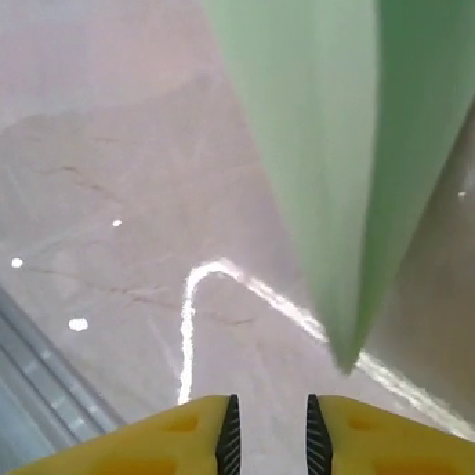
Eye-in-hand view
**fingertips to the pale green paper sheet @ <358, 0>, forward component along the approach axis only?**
0.7in.

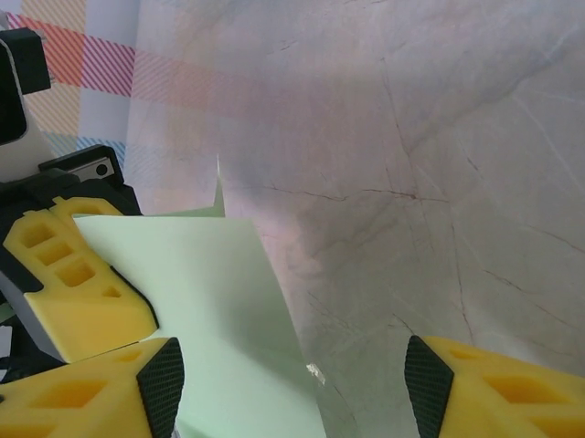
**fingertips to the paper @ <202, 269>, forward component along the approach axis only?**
0.6in.

